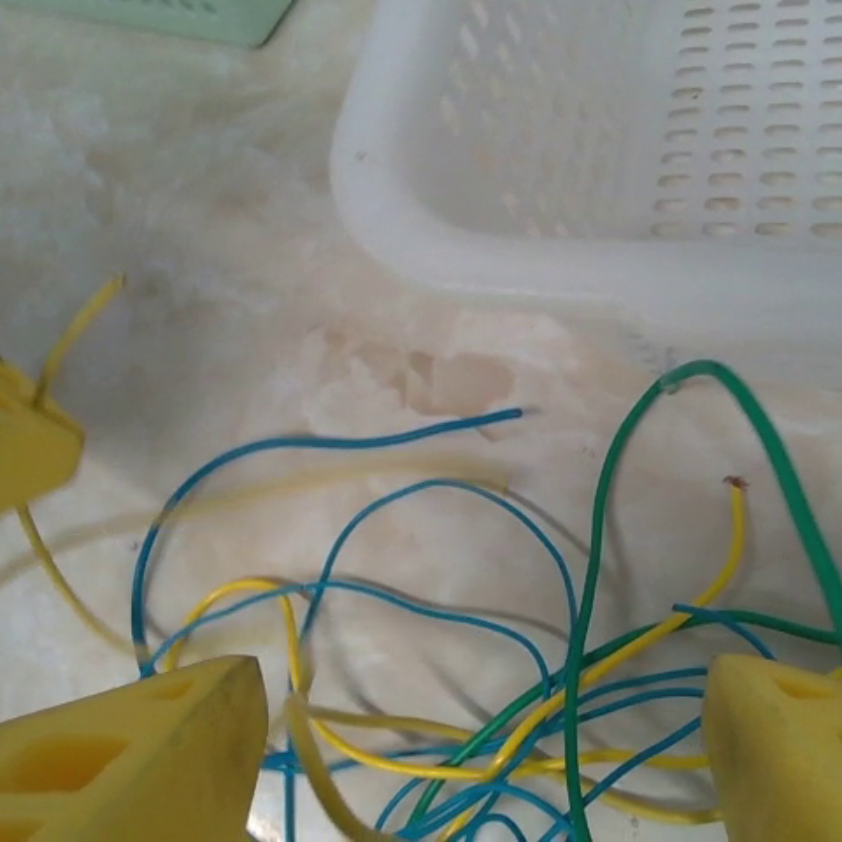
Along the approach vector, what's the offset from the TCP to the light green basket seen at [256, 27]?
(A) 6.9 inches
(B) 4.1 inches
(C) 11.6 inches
C

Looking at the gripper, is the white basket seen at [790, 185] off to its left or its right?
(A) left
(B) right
B

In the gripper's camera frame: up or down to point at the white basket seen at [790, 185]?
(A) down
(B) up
B

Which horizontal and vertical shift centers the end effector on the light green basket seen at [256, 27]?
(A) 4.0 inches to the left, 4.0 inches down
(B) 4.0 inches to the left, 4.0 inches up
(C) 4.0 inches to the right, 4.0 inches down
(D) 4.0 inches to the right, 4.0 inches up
B

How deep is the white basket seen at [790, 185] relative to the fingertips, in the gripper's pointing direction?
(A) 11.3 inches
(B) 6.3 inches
B

